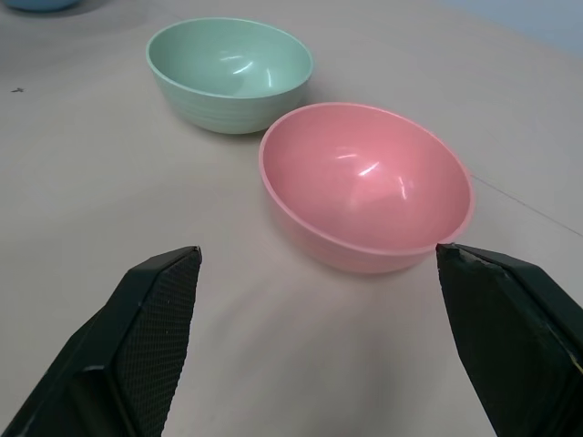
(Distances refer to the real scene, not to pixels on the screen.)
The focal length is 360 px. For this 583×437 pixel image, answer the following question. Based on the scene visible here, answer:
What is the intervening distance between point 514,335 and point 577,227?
0.29 m

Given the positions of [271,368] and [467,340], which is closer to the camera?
[467,340]

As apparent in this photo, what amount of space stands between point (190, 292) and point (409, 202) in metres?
0.20

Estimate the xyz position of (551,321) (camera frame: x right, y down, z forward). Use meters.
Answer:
(0.045, 0.018, 0.061)

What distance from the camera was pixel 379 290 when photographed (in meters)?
0.23

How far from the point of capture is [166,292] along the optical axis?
0.08 m

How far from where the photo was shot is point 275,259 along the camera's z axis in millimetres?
231

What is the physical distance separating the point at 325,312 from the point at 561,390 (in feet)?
0.53

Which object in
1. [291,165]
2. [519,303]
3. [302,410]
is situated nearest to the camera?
[519,303]

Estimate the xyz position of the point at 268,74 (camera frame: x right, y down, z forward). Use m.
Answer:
(-0.017, -0.135, 0.337)

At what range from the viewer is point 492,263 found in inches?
3.06

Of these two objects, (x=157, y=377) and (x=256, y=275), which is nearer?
(x=157, y=377)

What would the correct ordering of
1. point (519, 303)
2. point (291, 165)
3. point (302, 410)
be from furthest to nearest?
point (291, 165) → point (302, 410) → point (519, 303)

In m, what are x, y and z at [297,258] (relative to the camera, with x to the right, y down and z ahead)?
(0.007, 0.026, 0.234)

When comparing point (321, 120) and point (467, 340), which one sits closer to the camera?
point (467, 340)

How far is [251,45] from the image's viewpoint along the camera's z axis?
1.103 feet

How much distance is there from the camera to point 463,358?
85 mm

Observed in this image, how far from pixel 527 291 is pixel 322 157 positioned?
0.21 meters

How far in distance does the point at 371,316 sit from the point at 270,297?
0.06m

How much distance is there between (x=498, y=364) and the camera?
0.232 feet

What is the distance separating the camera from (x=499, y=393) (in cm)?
7.1

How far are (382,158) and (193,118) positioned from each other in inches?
5.78

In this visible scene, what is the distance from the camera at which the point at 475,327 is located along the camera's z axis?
0.08 m
